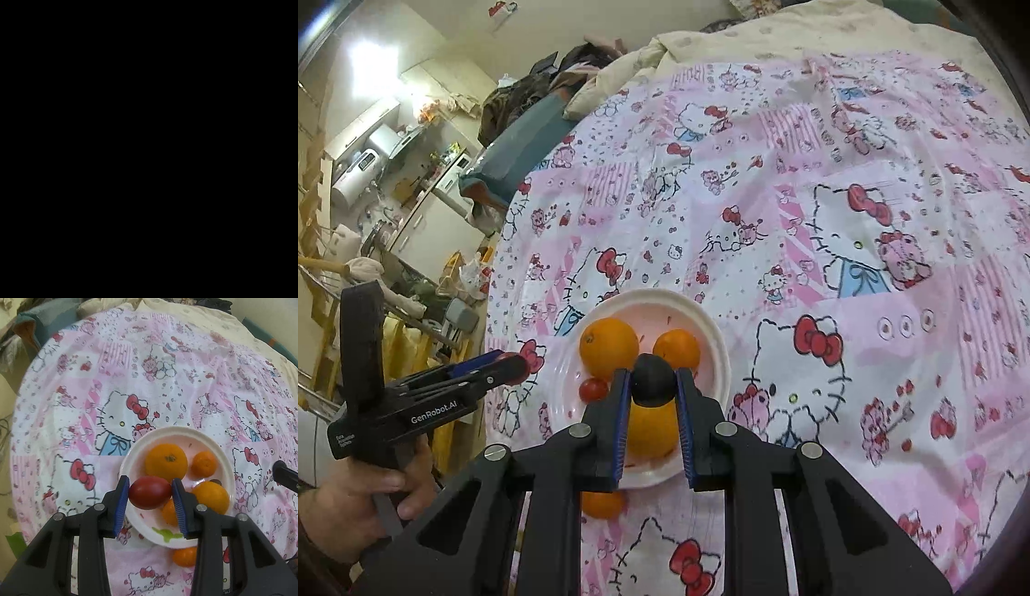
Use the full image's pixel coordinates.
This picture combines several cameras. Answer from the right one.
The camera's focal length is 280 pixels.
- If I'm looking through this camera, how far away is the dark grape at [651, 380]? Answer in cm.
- It's roughly 11.1 cm from the lens.
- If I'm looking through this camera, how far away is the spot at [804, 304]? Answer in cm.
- It's roughly 21.1 cm from the lens.
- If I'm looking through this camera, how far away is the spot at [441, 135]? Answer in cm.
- It's roughly 189.1 cm from the lens.
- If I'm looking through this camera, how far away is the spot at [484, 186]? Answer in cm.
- It's roughly 42.8 cm from the lens.
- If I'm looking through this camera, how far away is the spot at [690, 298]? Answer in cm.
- It's roughly 26.4 cm from the lens.
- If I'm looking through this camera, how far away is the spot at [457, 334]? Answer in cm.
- It's roughly 163.7 cm from the lens.
